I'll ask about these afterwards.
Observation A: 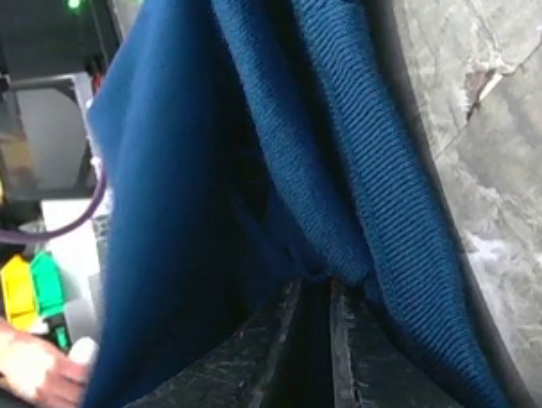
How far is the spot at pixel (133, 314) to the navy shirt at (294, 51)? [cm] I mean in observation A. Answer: 5.8 centimeters
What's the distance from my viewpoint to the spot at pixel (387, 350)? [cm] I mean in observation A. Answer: Roughly 10.1 centimeters.
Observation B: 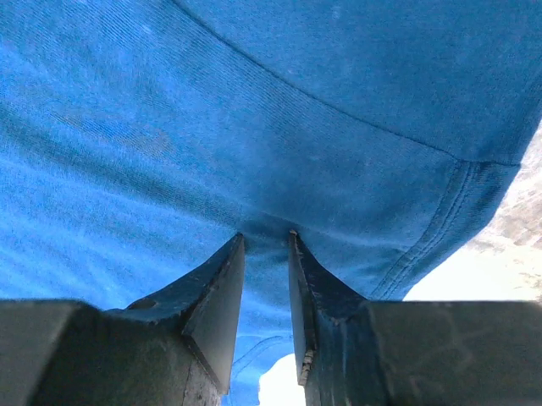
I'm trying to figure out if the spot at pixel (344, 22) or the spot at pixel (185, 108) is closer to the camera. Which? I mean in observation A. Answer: I'd say the spot at pixel (344, 22).
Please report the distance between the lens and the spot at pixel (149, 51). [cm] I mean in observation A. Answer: That's 14.4 centimeters.
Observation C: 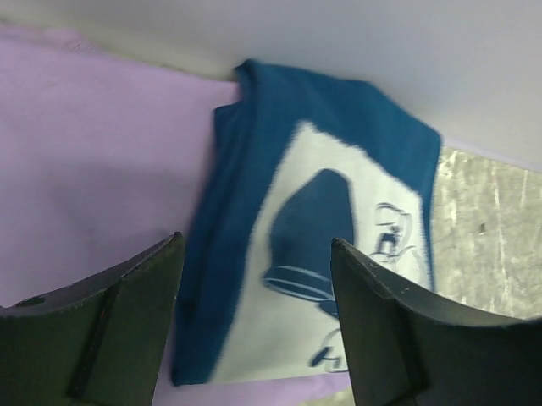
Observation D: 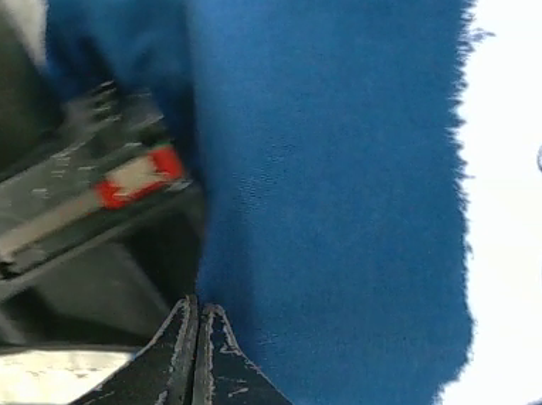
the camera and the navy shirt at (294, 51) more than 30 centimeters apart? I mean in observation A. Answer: no
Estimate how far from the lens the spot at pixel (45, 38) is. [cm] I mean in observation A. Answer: 46.6 centimeters from the camera.
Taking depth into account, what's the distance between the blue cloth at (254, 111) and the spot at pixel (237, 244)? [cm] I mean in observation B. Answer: ~5.2 centimeters
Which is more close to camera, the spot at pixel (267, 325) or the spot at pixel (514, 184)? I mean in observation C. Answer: The spot at pixel (267, 325), by the look of it.
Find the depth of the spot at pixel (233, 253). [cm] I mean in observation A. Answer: 15.6 centimeters.
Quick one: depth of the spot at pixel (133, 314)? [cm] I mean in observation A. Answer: I'd say 13.8 centimeters.
